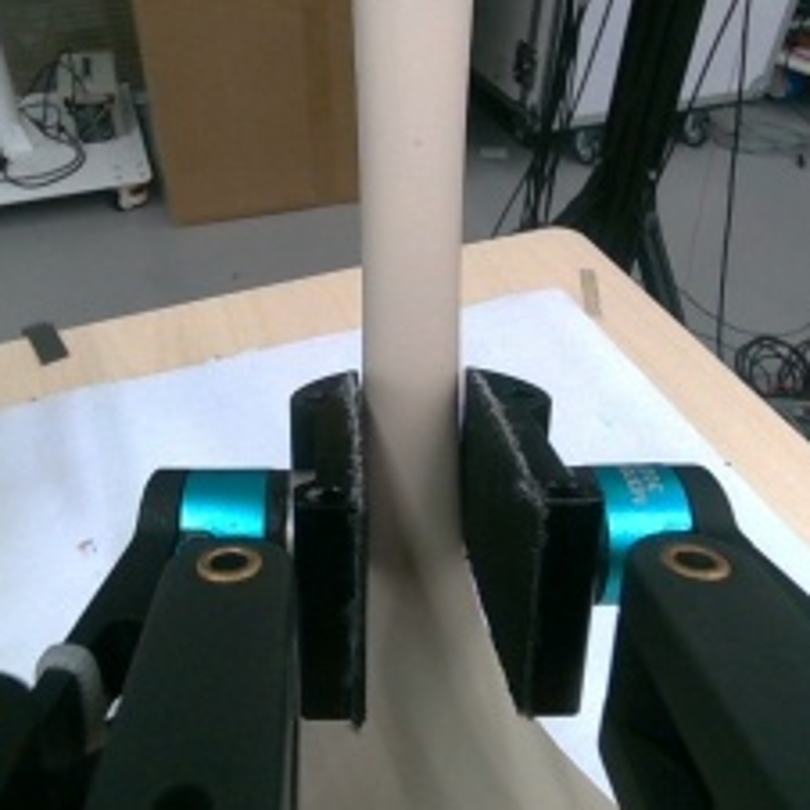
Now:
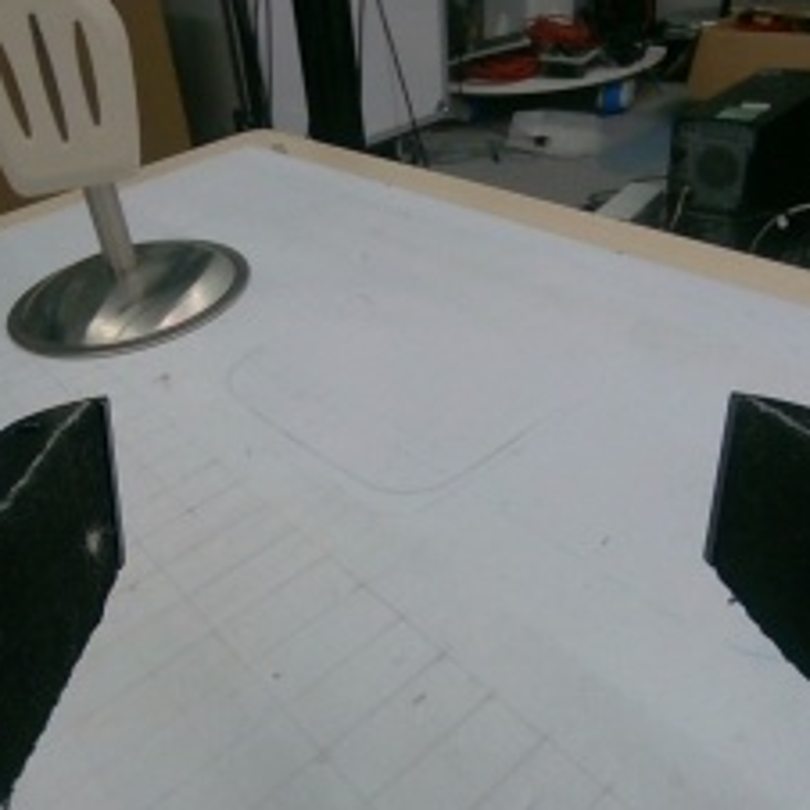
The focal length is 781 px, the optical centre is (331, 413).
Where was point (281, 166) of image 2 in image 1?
[593, 359]
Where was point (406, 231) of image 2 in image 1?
hidden
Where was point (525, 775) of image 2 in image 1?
out of view
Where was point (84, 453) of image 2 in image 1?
on the gripper
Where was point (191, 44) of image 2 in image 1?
out of view
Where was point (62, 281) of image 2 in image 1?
hidden
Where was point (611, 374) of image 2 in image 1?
out of view
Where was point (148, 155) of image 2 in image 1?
hidden
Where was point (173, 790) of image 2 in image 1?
out of view
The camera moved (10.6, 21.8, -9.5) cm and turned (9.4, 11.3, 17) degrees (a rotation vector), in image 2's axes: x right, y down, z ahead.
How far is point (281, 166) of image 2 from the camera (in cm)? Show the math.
Match in image 1: (593, 359)
Lens distortion: small
Without the rotation = (593, 359) rotated by (-9.4, -11.3, -17) degrees = (424, 437)
Parallax in y = 437 − 166 = 271 px
Pixels from centre = 437 − 413 = 24 px
Depth = (focal length × move down − pixels from centre × move ahead) / parallax = (781 × 21.8 − 24 × (-9.5)) / 271 = (17025.8 − (-228)) / 271 = 17253.8 / 271 = 63.7 cm
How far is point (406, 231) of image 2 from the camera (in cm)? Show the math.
Match in image 1: hidden, so can't triangulate
Estimated depth ≈ 48.8 cm
